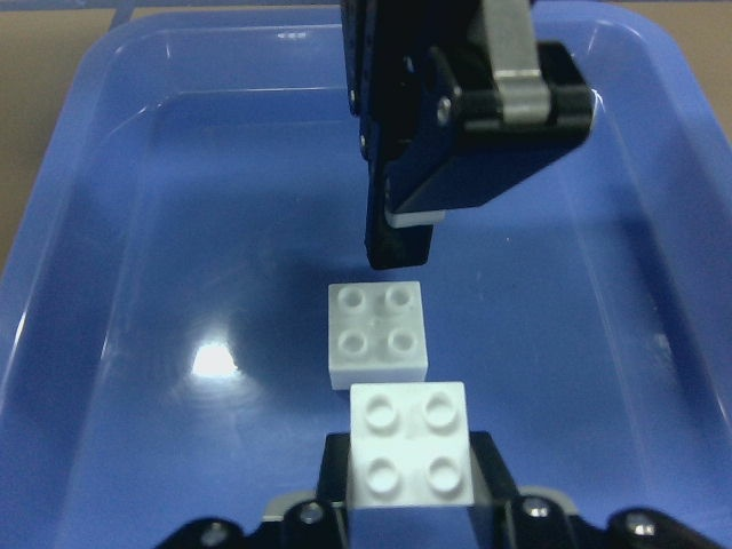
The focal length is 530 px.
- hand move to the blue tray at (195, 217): 86 mm left; 75 mm up; 72 mm forward
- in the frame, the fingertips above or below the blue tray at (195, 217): below
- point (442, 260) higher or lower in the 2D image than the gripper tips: higher
